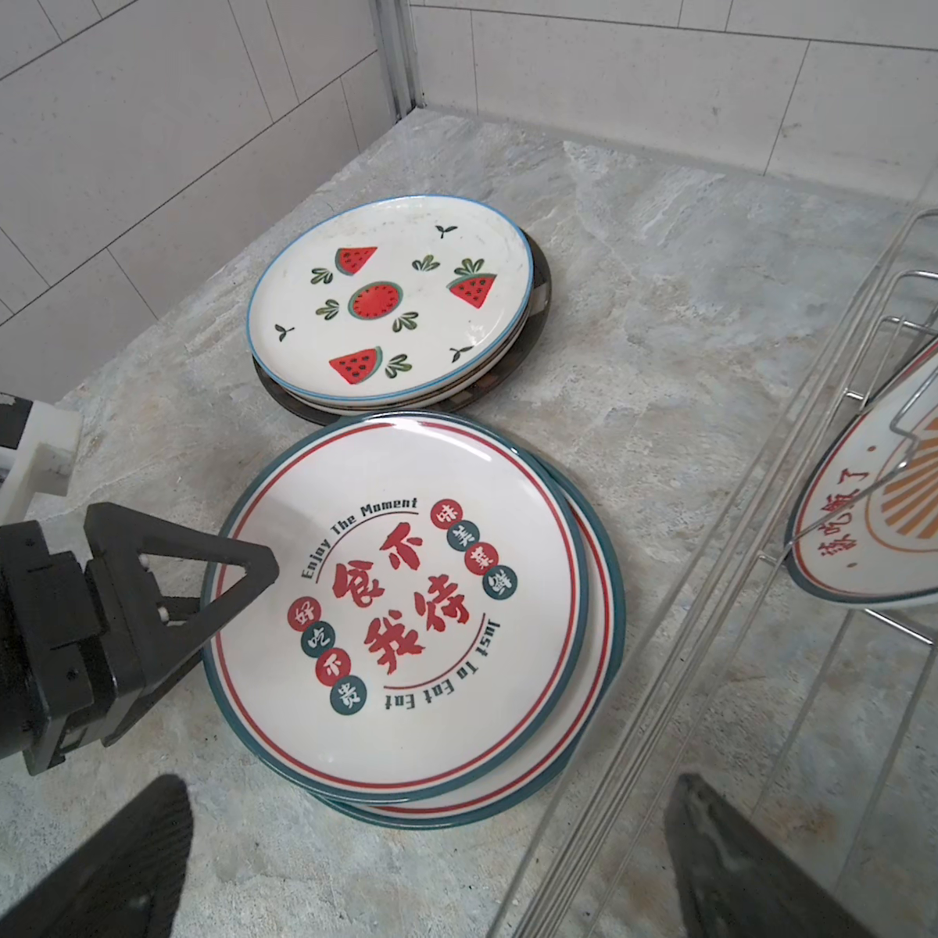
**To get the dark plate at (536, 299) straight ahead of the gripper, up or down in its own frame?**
Up.

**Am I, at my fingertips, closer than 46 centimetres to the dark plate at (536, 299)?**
Yep.

